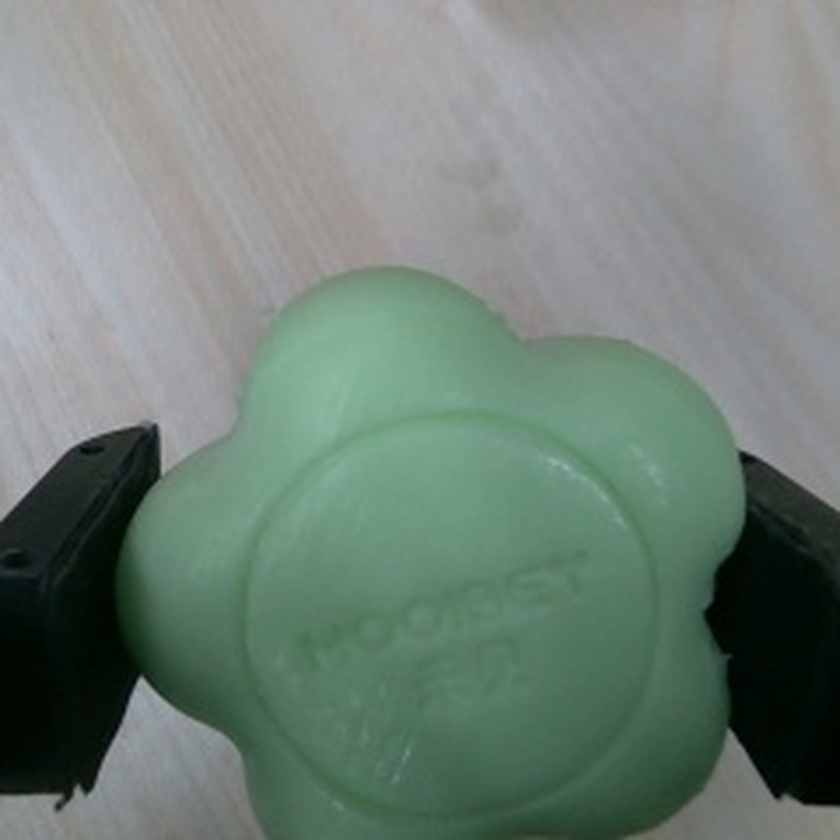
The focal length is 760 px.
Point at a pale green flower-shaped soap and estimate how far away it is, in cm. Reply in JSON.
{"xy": [418, 568], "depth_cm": 6.7}
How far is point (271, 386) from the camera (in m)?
0.071
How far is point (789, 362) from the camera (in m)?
0.149
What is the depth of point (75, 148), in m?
0.158
